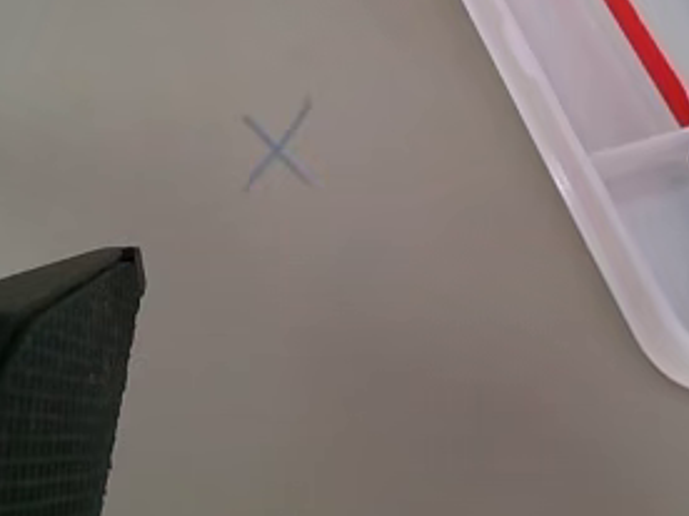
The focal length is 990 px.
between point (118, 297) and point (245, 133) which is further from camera point (245, 133)
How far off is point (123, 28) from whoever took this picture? about 28.1 centimetres
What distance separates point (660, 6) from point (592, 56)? about 3.4 centimetres
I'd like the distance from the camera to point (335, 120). about 27.3 centimetres
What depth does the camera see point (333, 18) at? about 28.9 centimetres
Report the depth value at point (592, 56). about 28.8 centimetres
